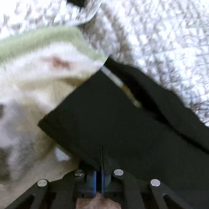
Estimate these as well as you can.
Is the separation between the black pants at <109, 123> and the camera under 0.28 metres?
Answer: Yes
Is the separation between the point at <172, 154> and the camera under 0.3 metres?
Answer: Yes
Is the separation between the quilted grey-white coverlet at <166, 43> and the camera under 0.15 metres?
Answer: No
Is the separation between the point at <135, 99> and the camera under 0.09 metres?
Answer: No
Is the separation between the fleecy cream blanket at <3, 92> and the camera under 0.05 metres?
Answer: No
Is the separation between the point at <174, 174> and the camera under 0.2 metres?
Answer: Yes
